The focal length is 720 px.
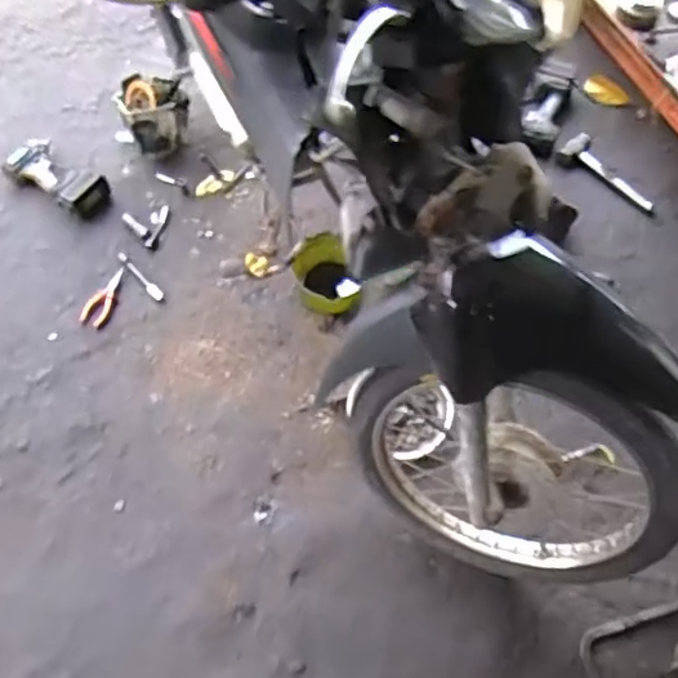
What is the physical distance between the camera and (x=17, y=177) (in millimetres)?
1780

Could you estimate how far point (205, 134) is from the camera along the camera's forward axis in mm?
1817

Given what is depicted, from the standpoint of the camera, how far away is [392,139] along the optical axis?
35.06 inches

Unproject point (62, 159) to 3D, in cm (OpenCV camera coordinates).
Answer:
(-68.4, -44.5, 178.7)

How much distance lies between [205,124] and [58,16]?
0.682m

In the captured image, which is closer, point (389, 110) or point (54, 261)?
point (389, 110)

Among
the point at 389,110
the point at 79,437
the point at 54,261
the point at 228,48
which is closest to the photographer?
the point at 389,110

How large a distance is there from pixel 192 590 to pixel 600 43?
66.44 inches

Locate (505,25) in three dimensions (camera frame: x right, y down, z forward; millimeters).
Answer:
(141, -264, 608)

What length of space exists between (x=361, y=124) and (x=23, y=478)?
1059mm

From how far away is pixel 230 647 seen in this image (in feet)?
4.237

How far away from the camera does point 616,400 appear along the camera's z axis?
97.6 centimetres

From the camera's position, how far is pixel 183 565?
1366mm

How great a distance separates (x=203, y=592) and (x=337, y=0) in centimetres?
110.2

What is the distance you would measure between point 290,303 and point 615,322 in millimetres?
835

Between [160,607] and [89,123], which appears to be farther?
[89,123]

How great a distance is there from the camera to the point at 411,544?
134.4cm

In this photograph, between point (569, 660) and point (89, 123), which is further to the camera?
point (89, 123)

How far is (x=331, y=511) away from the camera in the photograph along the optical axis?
1.391m

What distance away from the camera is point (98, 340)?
1.588 meters

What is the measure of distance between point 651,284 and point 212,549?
1.149 m

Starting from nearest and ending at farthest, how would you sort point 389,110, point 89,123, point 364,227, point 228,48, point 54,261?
point 389,110
point 364,227
point 228,48
point 54,261
point 89,123

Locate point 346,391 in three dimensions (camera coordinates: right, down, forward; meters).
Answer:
(0.015, 0.111, 1.536)
